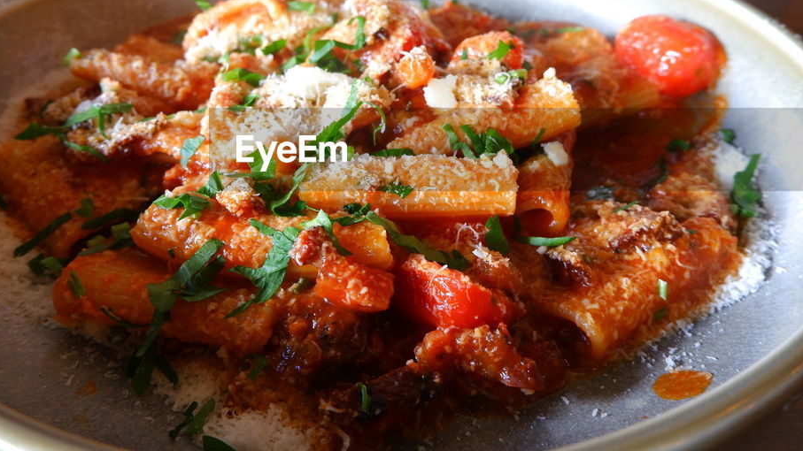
Input: What's the 3D distance the cherry tomato at (448,297) to the pasta dish at (371,208)? In mm, please.
Output: 27
Input: What distance separates the cherry tomato at (448,297) from the camera? In mm, please.
Output: 186
Input: I need to know: is pixel (668,110) nearer the camera than pixel (36,367) is? True or false?
Output: false
